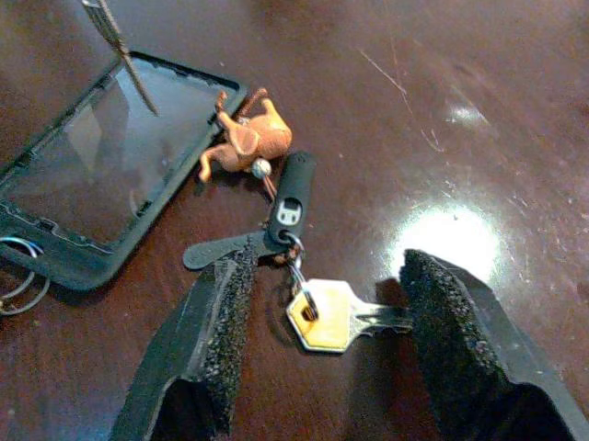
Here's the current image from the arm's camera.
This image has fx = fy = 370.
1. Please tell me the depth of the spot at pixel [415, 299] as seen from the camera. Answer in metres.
0.098 metres
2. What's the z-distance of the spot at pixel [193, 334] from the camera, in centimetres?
7.5 centimetres
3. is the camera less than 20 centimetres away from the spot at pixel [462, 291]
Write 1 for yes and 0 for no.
1
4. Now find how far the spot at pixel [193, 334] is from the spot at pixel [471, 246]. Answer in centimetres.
9.9 centimetres
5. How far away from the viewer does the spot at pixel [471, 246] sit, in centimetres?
13.0 centimetres
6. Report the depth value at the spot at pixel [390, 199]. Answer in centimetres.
14.1 centimetres
